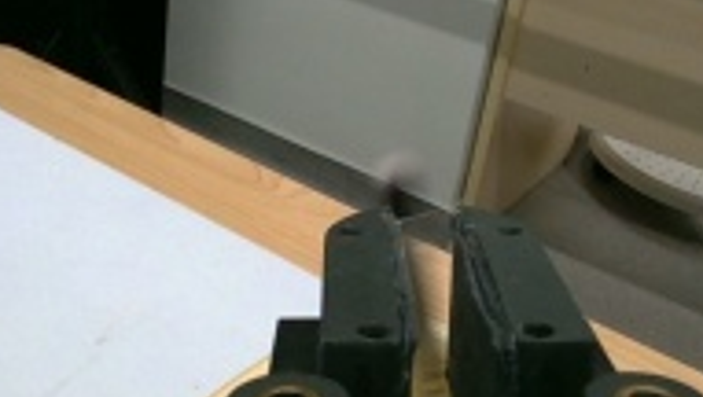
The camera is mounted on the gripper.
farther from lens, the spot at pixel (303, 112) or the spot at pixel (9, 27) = spot at pixel (303, 112)
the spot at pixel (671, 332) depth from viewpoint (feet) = 5
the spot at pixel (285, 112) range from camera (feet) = 6
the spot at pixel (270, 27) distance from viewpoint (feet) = 6
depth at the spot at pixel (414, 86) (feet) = 5
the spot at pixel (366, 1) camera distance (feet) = 5
